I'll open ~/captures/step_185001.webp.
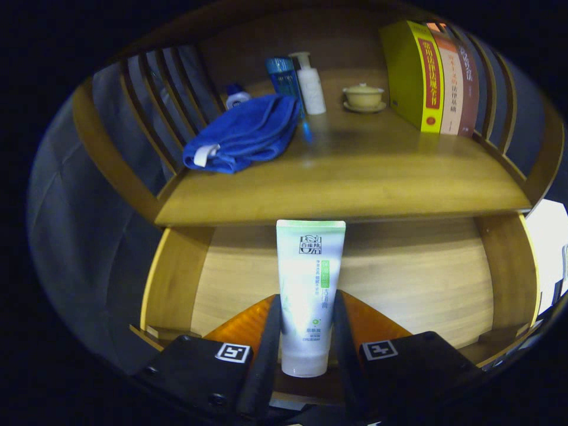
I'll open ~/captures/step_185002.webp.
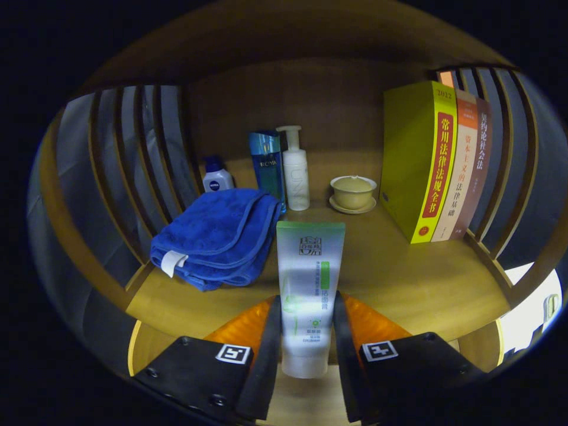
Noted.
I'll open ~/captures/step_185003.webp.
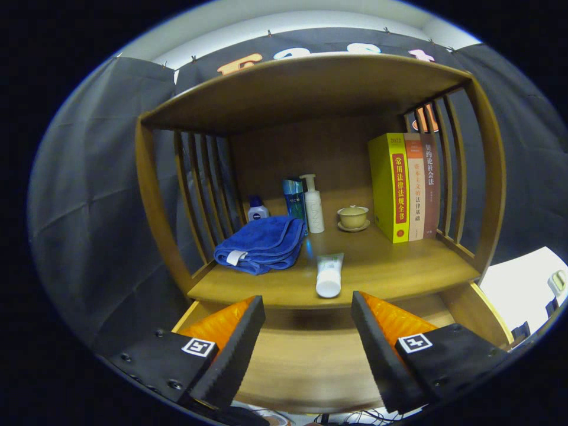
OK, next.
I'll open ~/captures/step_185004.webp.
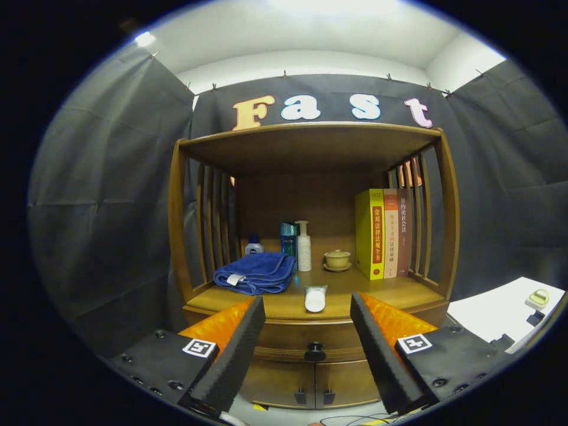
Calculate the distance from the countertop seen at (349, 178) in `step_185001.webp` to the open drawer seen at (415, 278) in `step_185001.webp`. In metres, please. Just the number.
0.171
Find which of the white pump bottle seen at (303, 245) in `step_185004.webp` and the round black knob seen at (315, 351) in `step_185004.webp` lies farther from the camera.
white pump bottle
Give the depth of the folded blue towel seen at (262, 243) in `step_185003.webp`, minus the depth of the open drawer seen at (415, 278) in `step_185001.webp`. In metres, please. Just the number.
0.186
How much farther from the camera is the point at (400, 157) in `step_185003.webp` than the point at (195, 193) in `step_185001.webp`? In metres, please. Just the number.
0.059
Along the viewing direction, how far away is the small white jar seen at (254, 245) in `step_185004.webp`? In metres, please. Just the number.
0.629
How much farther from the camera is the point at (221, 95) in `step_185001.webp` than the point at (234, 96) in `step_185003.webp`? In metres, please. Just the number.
0.097
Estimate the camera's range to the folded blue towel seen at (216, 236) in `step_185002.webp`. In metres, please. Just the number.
0.228
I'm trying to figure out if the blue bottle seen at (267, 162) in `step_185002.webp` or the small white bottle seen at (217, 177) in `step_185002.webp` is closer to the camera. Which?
blue bottle
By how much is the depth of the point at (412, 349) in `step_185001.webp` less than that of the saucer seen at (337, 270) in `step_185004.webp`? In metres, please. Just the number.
0.503
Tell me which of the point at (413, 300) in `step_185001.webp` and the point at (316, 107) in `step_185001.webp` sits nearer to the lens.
point at (413, 300) in `step_185001.webp`
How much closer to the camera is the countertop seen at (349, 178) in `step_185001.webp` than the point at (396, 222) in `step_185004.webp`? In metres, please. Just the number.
0.246
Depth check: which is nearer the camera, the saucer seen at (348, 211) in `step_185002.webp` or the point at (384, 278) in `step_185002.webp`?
point at (384, 278) in `step_185002.webp`
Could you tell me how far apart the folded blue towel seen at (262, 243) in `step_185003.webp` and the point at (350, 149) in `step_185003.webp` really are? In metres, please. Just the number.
0.375
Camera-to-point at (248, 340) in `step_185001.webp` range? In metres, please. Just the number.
0.075
